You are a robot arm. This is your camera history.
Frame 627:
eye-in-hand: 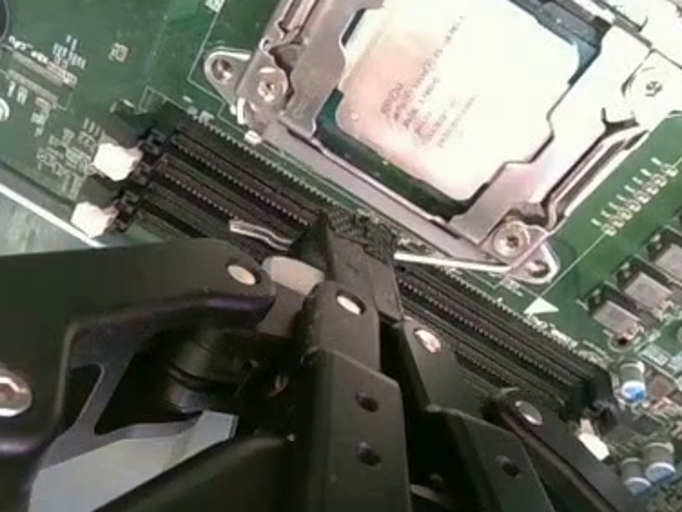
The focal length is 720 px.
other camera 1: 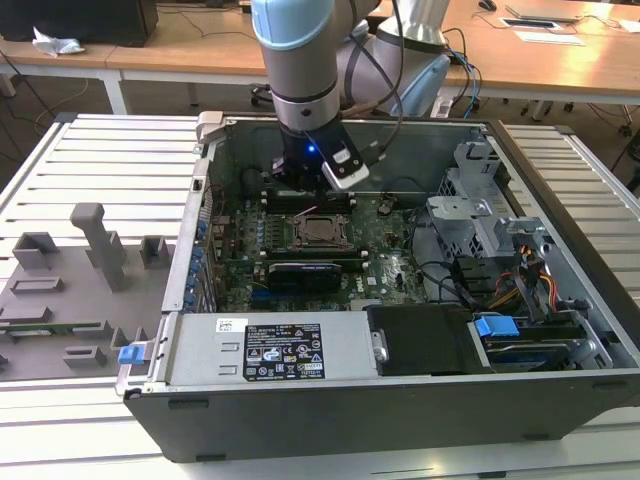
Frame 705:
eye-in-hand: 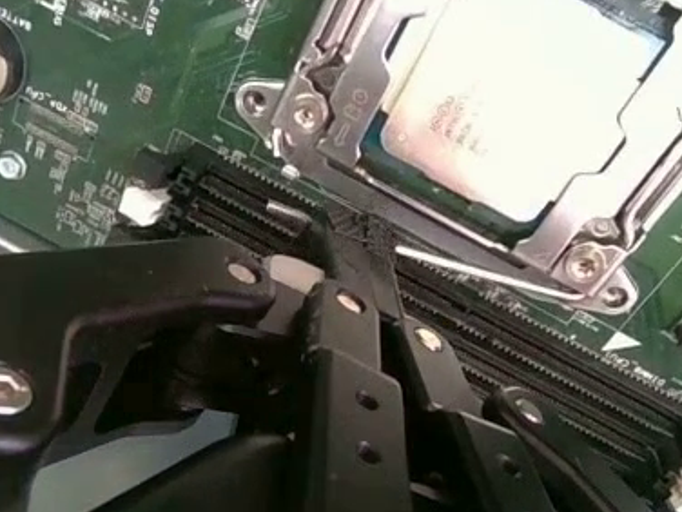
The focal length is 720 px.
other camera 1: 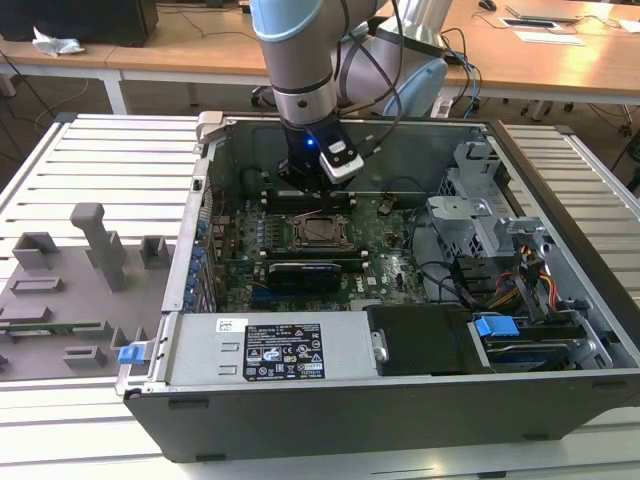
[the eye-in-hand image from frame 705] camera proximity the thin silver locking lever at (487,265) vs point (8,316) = point (8,316)
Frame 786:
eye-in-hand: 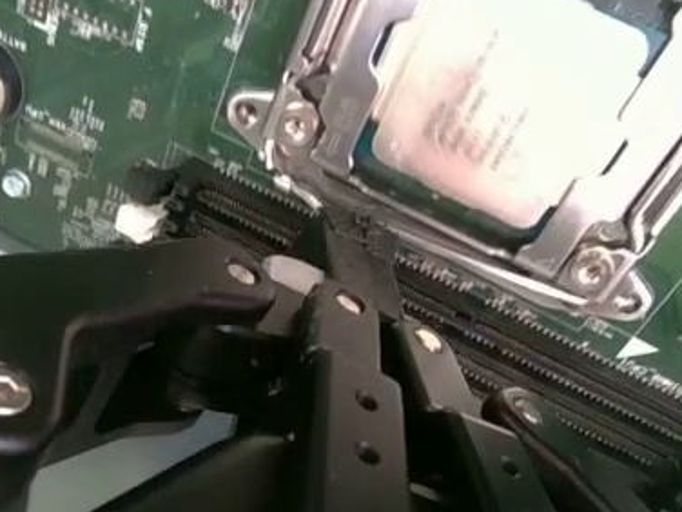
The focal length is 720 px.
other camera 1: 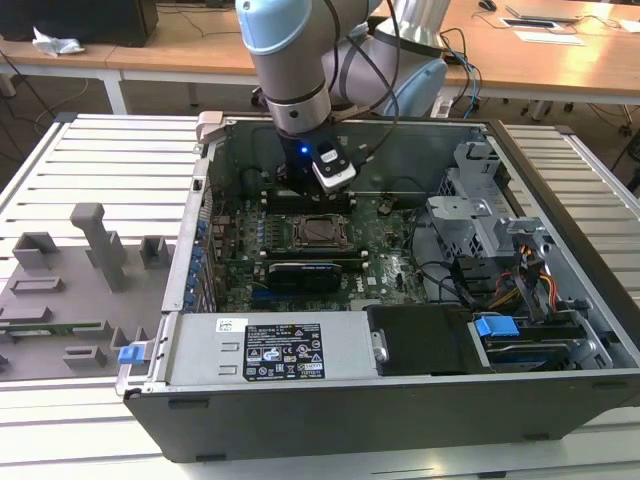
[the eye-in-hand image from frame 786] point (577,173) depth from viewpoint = 146 millimetres
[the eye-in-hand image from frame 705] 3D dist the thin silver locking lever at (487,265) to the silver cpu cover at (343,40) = 61 millimetres
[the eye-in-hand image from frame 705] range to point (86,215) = 187 millimetres
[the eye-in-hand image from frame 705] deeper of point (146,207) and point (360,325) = point (146,207)
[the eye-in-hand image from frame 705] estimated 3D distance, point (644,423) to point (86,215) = 152 millimetres
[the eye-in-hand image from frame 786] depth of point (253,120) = 164 millimetres
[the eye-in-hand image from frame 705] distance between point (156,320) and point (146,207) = 74 millimetres
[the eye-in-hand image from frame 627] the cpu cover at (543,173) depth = 169 millimetres
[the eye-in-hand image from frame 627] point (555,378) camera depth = 204 millimetres
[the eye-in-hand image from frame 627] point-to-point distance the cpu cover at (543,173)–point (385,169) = 37 millimetres
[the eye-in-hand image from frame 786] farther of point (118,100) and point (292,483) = point (118,100)
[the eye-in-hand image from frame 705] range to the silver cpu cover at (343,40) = 151 millimetres
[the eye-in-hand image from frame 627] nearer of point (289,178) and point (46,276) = point (46,276)
